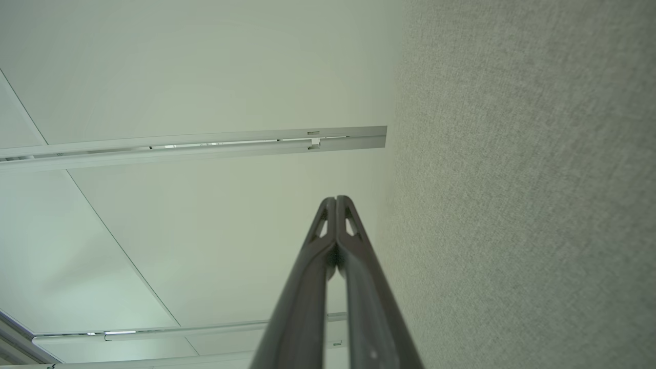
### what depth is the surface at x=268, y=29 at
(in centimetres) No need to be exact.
around 58 cm

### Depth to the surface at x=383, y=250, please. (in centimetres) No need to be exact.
around 45 cm

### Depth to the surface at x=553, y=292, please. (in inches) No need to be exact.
around 5 in

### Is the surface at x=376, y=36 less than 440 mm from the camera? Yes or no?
no

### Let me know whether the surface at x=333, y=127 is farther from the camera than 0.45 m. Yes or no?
yes

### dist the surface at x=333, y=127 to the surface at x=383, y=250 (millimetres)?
around 409 mm

